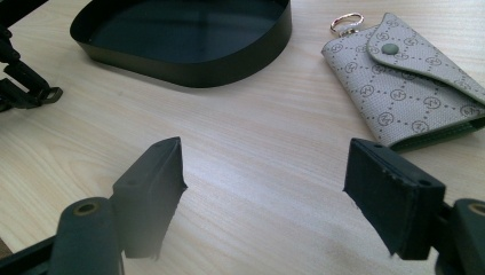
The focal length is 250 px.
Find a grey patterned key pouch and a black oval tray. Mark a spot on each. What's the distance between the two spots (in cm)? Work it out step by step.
Grey patterned key pouch: at (418, 100), depth ≈ 14.8 cm
Black oval tray: at (195, 42), depth ≈ 27.5 cm
Offset in the image plane ≈ 17.8 cm
Depth offset = 27.5 − 14.8 = 12.7 cm
Distance = √(offset in the image plane² + depth offset²) = √(17.8² + 12.7²) = 21.9 cm
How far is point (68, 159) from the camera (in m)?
0.219
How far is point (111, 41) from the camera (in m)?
0.328
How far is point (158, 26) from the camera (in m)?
0.317
